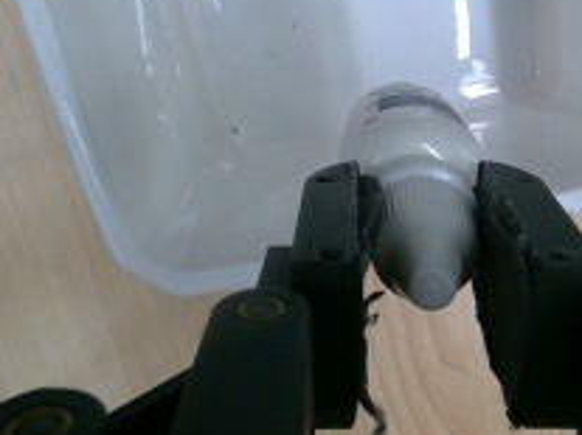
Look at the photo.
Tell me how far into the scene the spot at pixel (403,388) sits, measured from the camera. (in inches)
12.9
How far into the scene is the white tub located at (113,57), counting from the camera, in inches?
8.3
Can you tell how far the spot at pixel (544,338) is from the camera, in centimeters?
7.5
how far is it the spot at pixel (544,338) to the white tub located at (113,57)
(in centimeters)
17.7
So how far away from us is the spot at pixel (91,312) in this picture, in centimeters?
32.1
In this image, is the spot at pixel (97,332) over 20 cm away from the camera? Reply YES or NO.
YES
